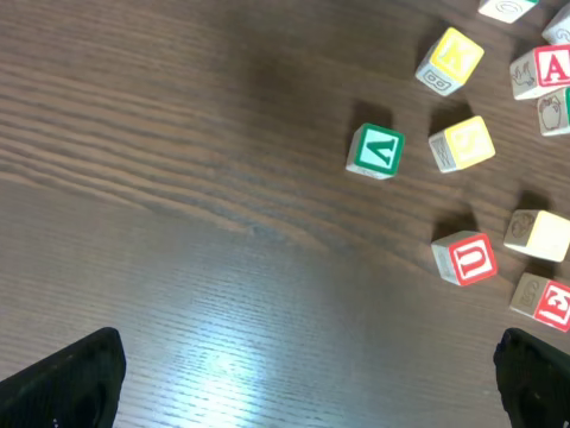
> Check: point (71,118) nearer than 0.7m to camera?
yes
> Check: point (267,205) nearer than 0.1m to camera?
no
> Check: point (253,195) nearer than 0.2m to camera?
no
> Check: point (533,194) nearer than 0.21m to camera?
no
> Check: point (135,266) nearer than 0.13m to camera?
no
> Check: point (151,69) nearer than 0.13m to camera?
no
